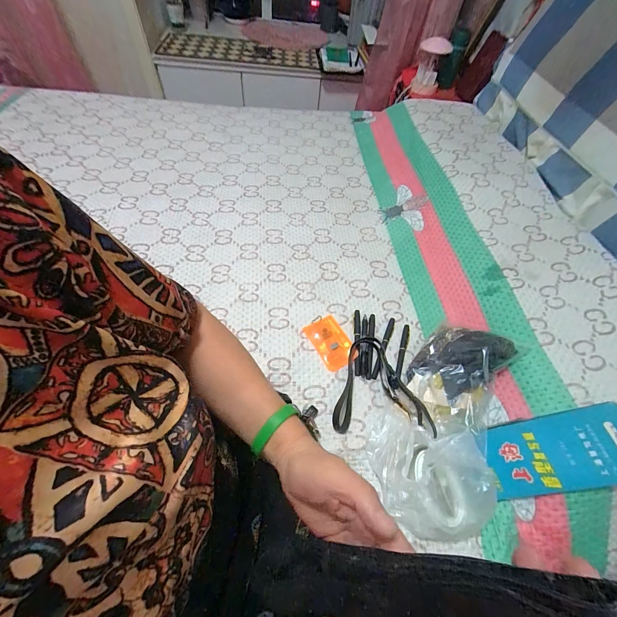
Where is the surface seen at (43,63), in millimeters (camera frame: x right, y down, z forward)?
(-1159, -1071, 1234)

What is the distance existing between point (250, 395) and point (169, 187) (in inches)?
28.04

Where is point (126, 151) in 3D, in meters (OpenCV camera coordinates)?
(-0.540, -0.466, 0.836)

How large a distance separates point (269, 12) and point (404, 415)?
229.4 cm

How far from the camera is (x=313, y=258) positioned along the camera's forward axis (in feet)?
2.247

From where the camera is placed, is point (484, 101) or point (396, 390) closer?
point (396, 390)

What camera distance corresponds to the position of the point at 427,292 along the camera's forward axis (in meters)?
0.644

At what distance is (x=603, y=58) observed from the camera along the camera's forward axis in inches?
25.35

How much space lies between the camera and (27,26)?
1.139 meters

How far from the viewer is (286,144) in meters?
0.941

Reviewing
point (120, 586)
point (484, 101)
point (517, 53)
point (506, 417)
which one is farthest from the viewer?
point (484, 101)

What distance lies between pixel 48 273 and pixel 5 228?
1.06 inches

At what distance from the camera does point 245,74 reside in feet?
4.881

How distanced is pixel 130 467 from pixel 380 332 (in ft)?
1.628

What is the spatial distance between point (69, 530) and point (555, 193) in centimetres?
109.0

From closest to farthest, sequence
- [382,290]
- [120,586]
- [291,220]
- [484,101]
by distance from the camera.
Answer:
[120,586]
[382,290]
[291,220]
[484,101]

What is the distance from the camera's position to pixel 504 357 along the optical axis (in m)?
0.475

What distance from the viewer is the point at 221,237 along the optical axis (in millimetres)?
703

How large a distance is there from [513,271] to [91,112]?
4.352 feet

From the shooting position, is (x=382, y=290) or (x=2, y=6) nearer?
(x=382, y=290)

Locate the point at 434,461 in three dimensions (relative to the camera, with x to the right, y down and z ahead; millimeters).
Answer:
(179, 219, 402)

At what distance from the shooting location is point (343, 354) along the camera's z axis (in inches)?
21.78
